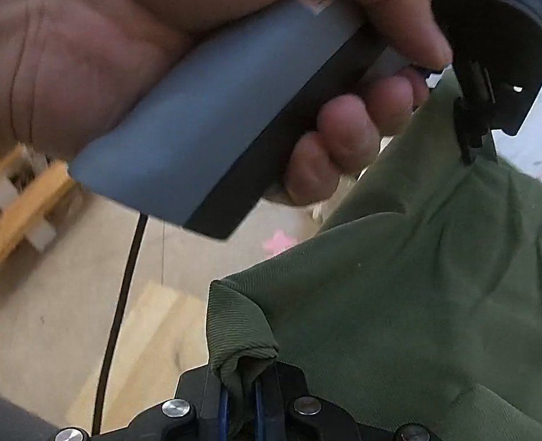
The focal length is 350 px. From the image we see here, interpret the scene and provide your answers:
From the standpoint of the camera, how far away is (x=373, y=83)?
3.61 inches

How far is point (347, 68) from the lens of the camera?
0.282 ft

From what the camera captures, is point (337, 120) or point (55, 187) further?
point (55, 187)

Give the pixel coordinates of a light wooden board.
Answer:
(141, 344)

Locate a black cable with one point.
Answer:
[118, 321]

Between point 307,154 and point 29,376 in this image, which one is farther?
point 29,376

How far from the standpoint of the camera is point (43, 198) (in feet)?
3.549

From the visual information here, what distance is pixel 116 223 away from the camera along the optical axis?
1.150 meters

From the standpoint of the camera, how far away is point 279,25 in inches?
2.87

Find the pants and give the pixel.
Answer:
[453, 283]

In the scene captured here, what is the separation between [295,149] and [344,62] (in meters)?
0.027

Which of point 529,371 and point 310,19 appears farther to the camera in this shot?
point 529,371

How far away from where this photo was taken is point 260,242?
3.050 feet

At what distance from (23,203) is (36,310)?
427mm

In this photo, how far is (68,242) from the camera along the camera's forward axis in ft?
3.768

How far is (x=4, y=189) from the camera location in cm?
108.9

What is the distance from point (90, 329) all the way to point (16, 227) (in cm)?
52.6

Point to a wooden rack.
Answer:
(11, 209)

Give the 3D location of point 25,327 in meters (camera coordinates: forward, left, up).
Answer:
(0.928, 0.830, -0.348)

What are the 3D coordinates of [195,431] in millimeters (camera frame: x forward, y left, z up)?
(70, 17, -50)

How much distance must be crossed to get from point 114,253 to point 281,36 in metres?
1.116
